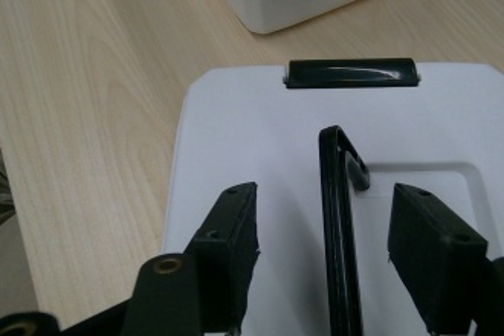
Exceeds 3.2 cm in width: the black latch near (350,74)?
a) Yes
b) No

b

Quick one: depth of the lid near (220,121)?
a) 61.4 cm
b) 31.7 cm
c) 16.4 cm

c

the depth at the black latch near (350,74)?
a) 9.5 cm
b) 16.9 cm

b

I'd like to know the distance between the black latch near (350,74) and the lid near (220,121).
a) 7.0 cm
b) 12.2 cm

a

